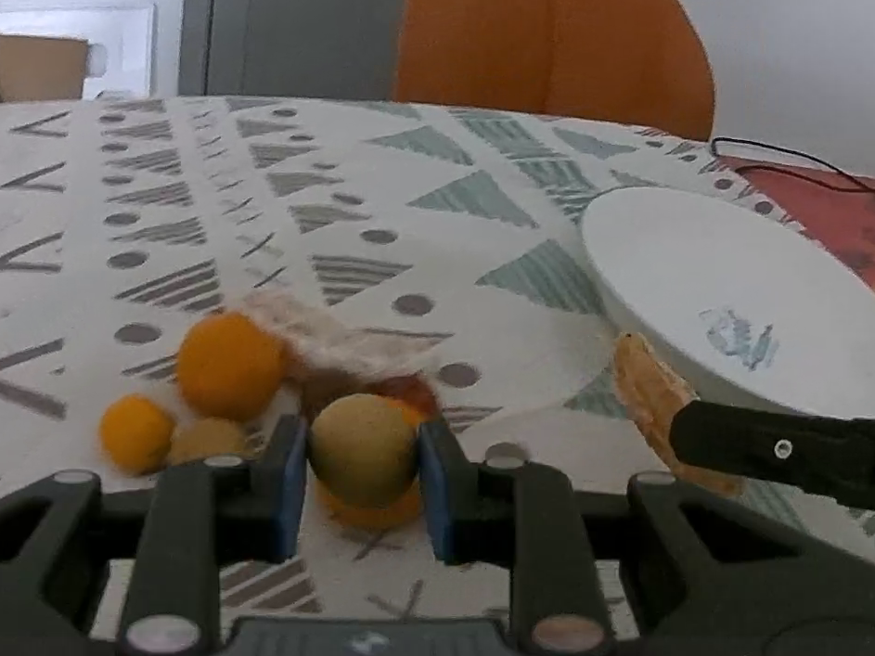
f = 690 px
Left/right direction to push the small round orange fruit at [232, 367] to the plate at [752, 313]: right.
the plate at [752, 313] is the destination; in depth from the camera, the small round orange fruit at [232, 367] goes farther
